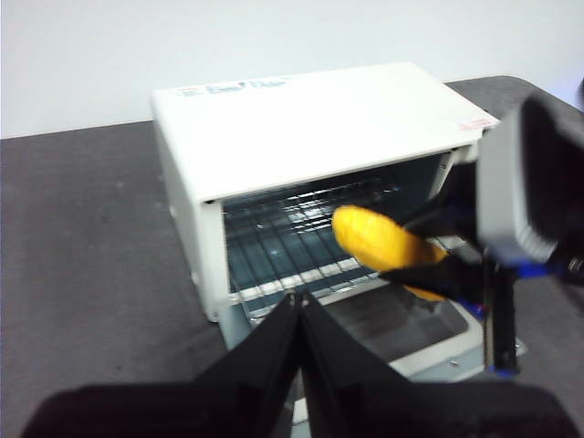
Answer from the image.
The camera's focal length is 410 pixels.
Estimate the sideways and vertical offset of the oven located at (310, 127) from the gripper's line of sight. I need it in inches. 0.4 inches to the right, 0.4 inches up
How far across, left or right, is the corn located at (380, 245) from the jaws (inches)? 2.4 inches to the right
Along the gripper's pointing direction, how far is the fingertip plane from the oven located at (310, 127) (inches)? 12.9 inches
Tell me the along-axis distance from the gripper's tips to the corn located at (380, 245). I need it in inches. 7.3 inches
